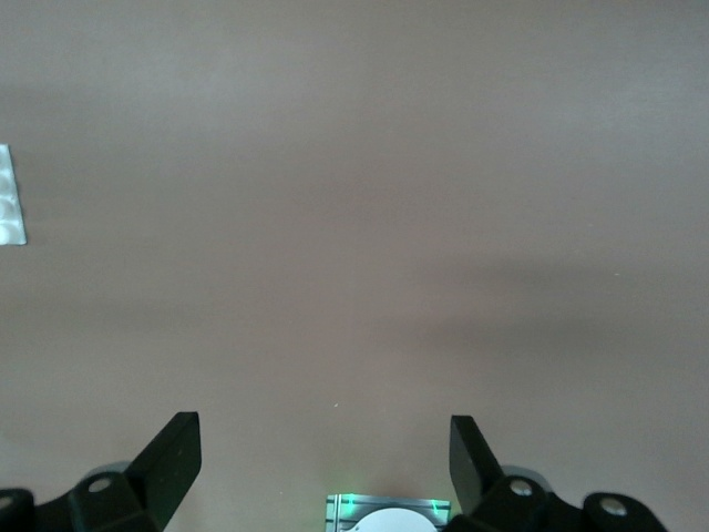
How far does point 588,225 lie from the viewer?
0.553m

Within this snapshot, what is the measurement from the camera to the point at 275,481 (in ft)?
2.171

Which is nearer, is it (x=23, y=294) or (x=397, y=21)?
(x=397, y=21)

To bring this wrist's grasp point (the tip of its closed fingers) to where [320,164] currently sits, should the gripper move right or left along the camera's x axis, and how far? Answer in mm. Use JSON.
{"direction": "left", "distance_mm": 35}

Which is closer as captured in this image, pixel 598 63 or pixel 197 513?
pixel 598 63

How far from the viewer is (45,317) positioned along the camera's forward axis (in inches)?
23.54

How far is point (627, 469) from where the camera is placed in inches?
25.30

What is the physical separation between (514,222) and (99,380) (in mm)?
627

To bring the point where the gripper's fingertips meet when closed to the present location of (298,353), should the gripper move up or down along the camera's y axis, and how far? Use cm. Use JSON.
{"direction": "down", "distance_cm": 6.1}

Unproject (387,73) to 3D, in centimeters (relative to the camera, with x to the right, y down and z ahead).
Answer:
(3.6, -23.2, 51.1)

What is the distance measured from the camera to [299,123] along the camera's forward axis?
1.729 feet

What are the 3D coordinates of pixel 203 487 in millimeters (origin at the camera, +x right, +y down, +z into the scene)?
(-241, 344, 666)

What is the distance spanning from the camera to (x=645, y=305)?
57.9 cm

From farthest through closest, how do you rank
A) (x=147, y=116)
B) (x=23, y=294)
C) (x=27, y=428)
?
1. (x=27, y=428)
2. (x=23, y=294)
3. (x=147, y=116)

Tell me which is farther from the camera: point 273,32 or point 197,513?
point 197,513

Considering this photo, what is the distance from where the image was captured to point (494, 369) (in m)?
0.607

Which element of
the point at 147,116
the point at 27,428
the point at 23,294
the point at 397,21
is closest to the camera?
the point at 397,21

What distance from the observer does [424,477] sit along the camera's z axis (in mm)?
654

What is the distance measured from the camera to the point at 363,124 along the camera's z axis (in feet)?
1.725

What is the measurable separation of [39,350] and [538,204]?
2.368 ft

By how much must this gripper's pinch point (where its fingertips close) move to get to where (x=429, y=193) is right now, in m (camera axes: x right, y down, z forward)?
(0.102, -0.154, 0.382)

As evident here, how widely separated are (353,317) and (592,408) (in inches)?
14.70

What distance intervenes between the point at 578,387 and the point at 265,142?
54.8 cm

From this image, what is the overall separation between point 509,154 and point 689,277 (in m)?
0.301

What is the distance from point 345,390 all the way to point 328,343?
78 millimetres

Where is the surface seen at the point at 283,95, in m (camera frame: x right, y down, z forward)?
(-0.090, -0.209, 0.519)

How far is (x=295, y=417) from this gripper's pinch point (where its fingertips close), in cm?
50.2
